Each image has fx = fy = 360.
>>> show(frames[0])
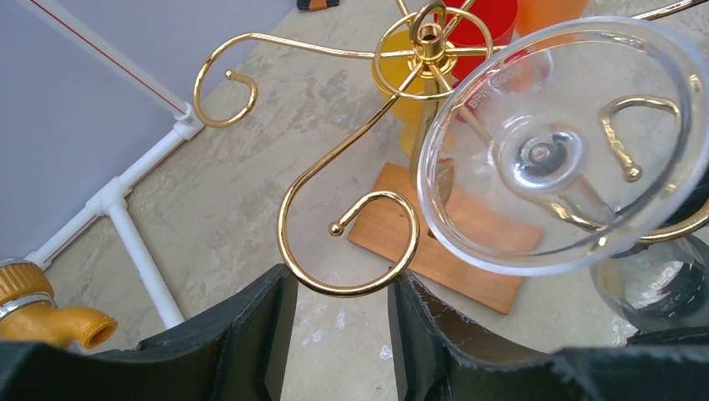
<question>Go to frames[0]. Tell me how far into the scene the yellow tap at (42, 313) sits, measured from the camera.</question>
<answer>Around 21.1cm.</answer>
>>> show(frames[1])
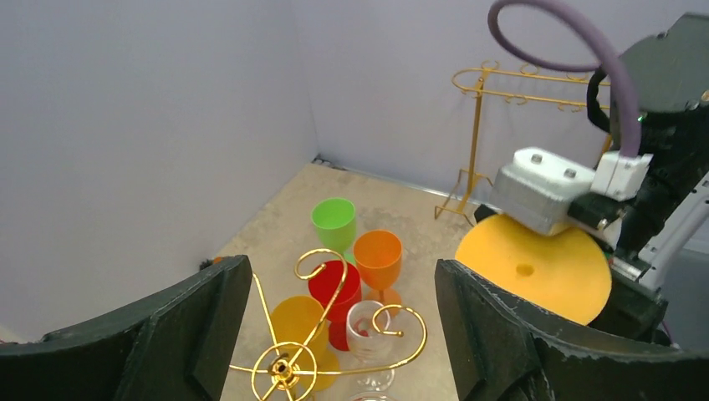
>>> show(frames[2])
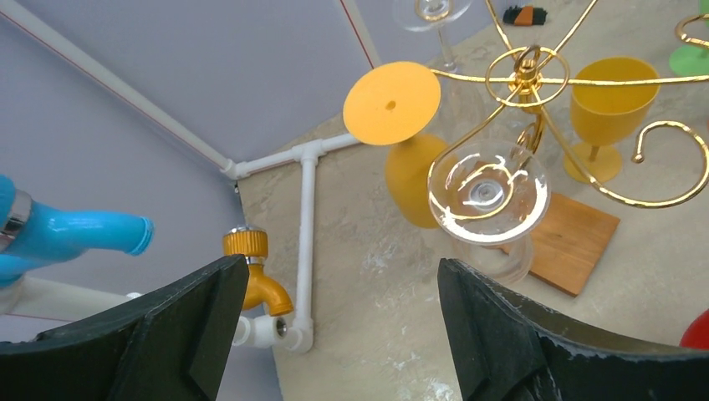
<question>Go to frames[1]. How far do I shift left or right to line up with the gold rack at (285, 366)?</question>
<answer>Left 5.4cm.</answer>
